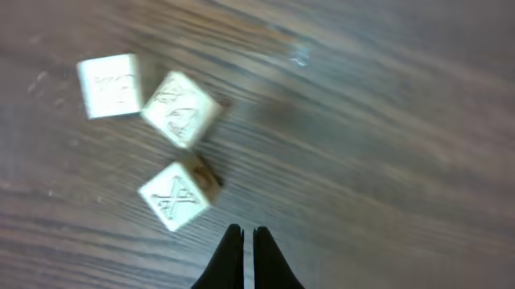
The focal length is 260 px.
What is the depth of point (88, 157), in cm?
17.6
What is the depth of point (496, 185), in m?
0.153
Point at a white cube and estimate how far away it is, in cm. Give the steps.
Location: (109, 77)
Opposite edges: (106, 57), (115, 114)
Apparent size = √((115 − 106)² + (114 − 57)²) = 58 px
True size ≈ 3.0 cm
Depth = focal length × true size / apparent size = 260 × 3.0 / 58 = 13.4 cm
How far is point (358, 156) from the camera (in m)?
0.158
